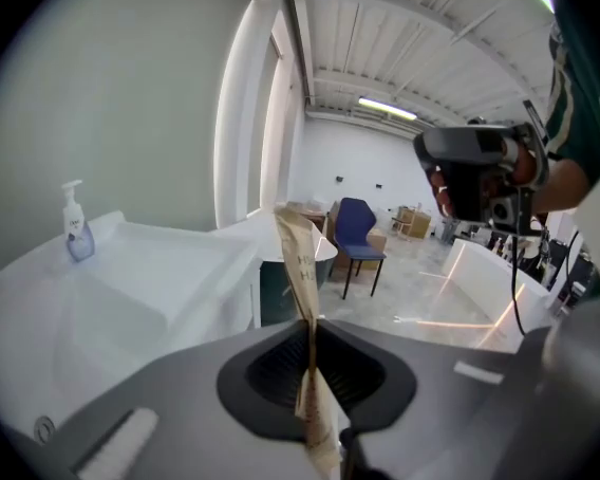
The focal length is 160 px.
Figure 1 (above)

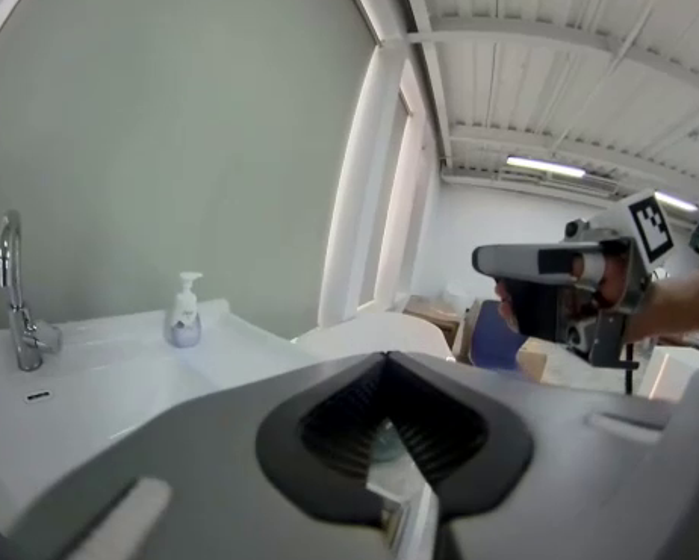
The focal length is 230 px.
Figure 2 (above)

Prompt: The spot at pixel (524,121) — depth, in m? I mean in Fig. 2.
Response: 1.86

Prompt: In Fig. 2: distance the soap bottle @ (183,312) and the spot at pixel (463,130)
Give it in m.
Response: 3.37

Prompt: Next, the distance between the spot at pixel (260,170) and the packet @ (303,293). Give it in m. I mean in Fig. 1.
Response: 2.08

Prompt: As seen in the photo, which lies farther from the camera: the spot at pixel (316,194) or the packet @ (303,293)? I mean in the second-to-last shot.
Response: spot at pixel (316,194)

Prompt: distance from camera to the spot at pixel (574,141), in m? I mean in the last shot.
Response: 1.74

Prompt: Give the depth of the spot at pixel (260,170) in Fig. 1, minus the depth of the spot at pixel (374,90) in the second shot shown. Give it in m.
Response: 0.72

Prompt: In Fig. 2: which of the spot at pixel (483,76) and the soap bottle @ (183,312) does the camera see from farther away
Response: spot at pixel (483,76)

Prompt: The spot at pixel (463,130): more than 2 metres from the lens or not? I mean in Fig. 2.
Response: Yes

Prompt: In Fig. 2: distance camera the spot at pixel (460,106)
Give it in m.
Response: 2.03

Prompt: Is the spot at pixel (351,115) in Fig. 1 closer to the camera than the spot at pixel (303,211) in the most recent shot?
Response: No

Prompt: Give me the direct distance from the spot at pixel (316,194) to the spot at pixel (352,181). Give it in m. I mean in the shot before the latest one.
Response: 0.94

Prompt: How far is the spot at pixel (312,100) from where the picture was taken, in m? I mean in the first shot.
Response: 2.81

